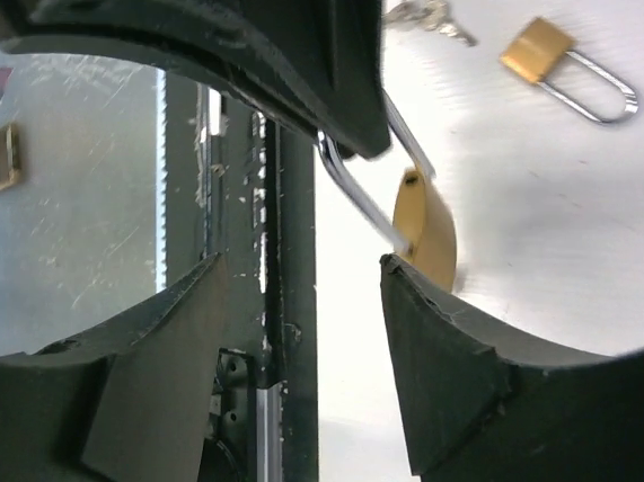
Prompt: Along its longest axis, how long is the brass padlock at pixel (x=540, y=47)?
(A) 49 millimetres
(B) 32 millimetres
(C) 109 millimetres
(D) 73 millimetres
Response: D

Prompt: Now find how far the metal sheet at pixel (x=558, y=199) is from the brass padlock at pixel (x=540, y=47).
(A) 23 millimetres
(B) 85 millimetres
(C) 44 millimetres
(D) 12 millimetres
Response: B

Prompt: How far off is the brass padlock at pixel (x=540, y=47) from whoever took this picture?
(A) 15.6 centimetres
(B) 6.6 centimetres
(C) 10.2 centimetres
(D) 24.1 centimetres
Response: D

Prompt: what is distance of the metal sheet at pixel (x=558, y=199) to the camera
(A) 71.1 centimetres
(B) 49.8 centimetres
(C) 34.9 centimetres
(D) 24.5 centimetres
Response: D

